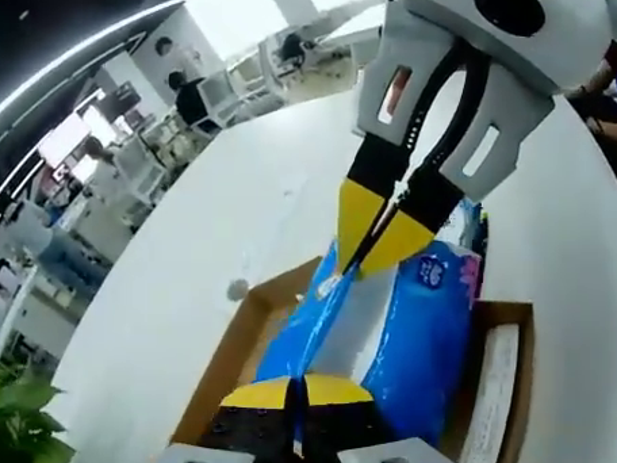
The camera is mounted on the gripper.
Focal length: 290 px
depth of pixel (244, 31): 4.256 m
true distance pixel (199, 335) to pixel (202, 240): 0.239 m
pixel (299, 84)/pixel (199, 335) closer to camera: pixel (199, 335)
deeper of pixel (424, 320) and pixel (202, 240): pixel (202, 240)
distance camera to pixel (394, 401): 0.096 m
estimated depth of pixel (217, 298): 0.438 m
